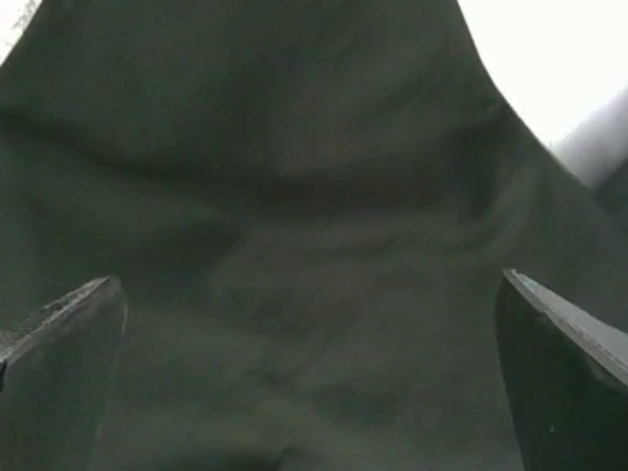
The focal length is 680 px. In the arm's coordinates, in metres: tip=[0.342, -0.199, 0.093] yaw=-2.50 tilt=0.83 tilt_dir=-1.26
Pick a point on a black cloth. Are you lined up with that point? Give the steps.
Black cloth: pixel (244, 116)
Going straight down, the gripper lands at: (229, 242)
Error right in the picture ≈ 0.006 m
Error up in the picture ≈ 0.041 m
Picture right, in the arm's axes = (cos(yaw), sin(yaw)) = (cos(-2.50), sin(-2.50)) = (-0.801, -0.598)
Picture up, in the arm's axes = (-sin(yaw), cos(yaw)) = (0.598, -0.801)
Move = error right * picture right + error up * picture up = 0.006 * (-0.801, -0.598) + 0.041 * (0.598, -0.801) = (0.020, -0.036) m
Target = tip + move = (0.342, -0.199) + (0.020, -0.036) = (0.362, -0.235) m
Distance to move = sqrt(0.020^2 + (-0.036)^2) = 0.041 m
Lined up (within 0.02 m)? 0.041 >= 0.02, so no
